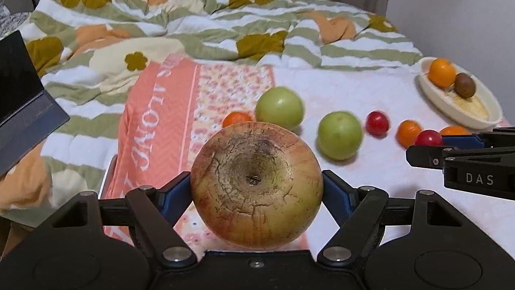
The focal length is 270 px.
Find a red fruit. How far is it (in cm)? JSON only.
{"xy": [377, 125], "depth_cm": 31.6}
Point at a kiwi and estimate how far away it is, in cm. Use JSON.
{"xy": [464, 86], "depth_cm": 40.3}
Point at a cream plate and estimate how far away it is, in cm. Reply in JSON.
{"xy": [439, 99], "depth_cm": 36.3}
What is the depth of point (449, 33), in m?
0.94
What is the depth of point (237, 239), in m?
0.12
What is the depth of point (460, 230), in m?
0.06
